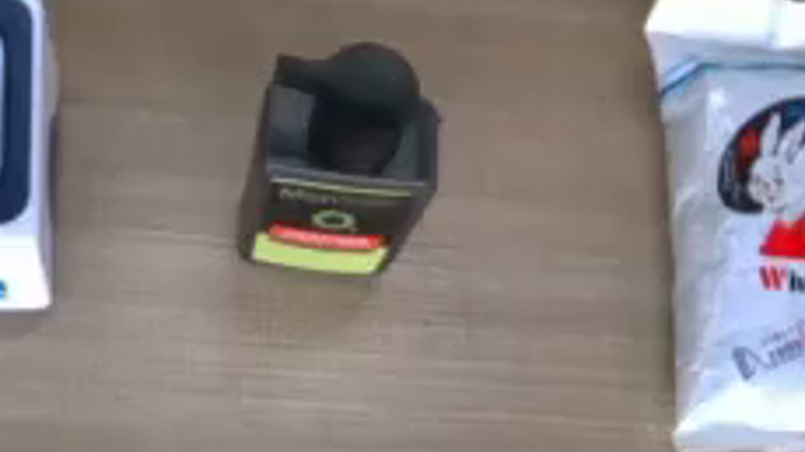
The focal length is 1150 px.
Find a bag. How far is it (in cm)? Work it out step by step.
Location: (785, 75)
Edges: (750, 449), (801, 4)
Apparent span = √((801 - 750)² + (449 - 4)²) = 448 px
Actual span ≈ 20.1 cm
Depth = focal length · actual span / apparent span = 1150 · 20.1 / 448 = 51.6 cm
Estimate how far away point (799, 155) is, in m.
0.492
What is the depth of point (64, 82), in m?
0.495
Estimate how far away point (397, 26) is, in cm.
52.8
